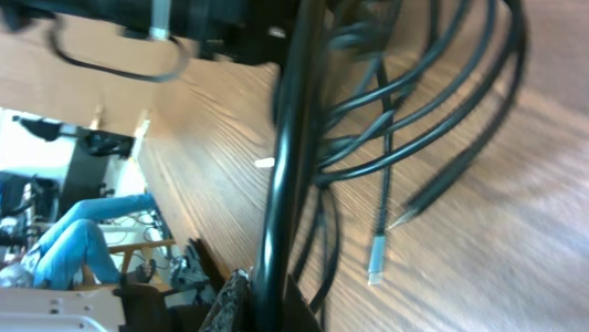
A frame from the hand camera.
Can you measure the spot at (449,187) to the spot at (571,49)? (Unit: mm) 124 mm
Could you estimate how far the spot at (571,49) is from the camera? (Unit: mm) 252 mm
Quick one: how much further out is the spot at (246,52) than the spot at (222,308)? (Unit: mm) 118 mm
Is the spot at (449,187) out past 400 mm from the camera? Nope
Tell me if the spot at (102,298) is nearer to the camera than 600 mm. Yep
